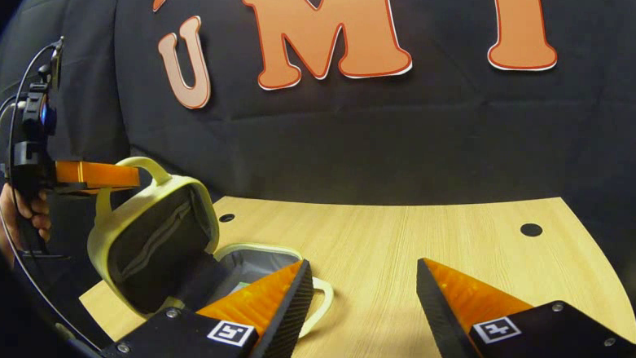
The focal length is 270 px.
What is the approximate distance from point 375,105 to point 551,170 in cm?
45.7

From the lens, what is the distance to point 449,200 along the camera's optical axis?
0.585 meters

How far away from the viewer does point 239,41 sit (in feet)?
1.784

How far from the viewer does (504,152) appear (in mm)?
456

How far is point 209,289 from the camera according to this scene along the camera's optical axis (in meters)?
0.438

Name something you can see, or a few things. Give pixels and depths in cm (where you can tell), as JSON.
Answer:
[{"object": "suitcase lid", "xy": [157, 242]}, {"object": "wooden table", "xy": [406, 242], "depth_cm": 52.3}]

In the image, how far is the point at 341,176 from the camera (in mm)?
662

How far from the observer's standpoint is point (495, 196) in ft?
1.741

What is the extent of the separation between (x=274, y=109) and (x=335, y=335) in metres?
0.559

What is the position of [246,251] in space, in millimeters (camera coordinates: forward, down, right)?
(516, 173, -153)

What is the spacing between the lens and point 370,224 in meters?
0.614

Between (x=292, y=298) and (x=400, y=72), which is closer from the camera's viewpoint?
(x=292, y=298)

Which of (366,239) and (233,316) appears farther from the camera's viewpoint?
(366,239)

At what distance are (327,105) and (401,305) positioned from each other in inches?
18.77

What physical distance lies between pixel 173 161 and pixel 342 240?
2.407ft

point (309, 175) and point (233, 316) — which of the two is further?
point (309, 175)

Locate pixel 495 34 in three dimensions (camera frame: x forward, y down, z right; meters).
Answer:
(0.326, -0.297, 0.318)

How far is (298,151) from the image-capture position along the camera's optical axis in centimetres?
66.5
